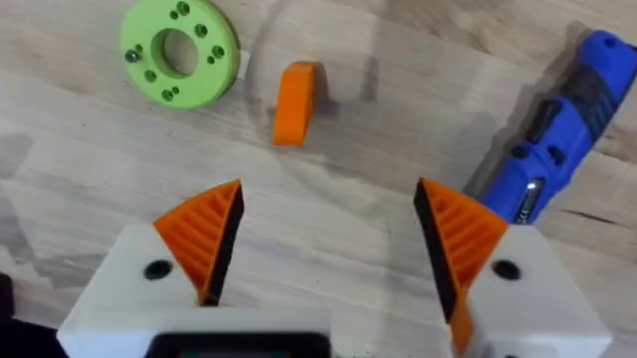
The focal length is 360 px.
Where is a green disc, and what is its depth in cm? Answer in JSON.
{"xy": [155, 16], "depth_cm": 27.3}
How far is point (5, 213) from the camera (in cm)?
37.9
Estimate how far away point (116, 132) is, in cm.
33.5
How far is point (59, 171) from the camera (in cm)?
35.5
